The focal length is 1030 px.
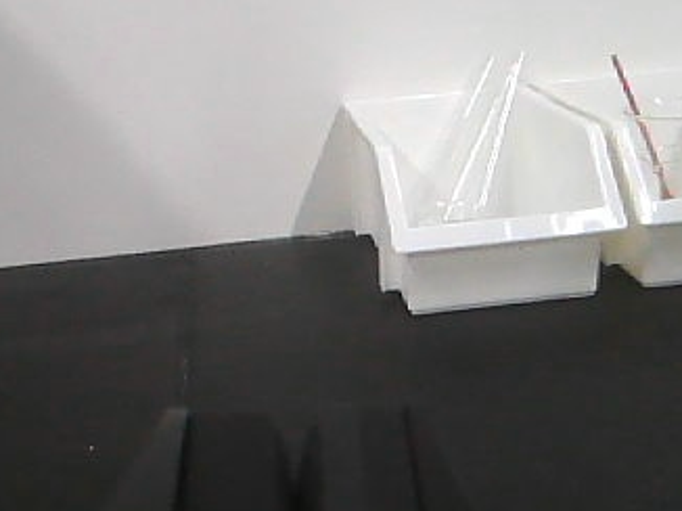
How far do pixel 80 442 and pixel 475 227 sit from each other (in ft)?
0.912

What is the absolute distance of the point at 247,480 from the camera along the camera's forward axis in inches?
4.08

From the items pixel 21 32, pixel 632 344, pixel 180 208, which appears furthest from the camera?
pixel 180 208

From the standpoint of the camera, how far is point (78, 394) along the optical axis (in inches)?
24.24

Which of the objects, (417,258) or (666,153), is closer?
(417,258)

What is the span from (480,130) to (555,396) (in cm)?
33.7

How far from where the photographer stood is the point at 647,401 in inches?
22.20

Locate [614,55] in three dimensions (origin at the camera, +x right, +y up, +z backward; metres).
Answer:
(0.228, 0.168, -0.872)

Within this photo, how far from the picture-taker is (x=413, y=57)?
85.2 cm

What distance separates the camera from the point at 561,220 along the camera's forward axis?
67.1cm

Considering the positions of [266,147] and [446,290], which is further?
[266,147]

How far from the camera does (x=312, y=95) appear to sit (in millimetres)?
850

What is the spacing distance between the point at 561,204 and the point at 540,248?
63mm

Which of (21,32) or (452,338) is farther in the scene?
(21,32)

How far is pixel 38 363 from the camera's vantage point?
0.663 metres

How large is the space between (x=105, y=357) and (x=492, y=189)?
0.347 metres

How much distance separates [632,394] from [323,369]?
177mm

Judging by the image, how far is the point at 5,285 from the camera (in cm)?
80.6

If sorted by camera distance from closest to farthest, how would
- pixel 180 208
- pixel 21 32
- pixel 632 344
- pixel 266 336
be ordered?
pixel 632 344 → pixel 266 336 → pixel 21 32 → pixel 180 208

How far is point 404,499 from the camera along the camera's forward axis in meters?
0.100

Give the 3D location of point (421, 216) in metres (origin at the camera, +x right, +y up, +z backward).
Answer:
(0.066, 0.032, -0.842)

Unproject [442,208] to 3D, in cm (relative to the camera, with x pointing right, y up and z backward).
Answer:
(8.3, 3.9, -84.9)

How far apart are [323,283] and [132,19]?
0.863 ft
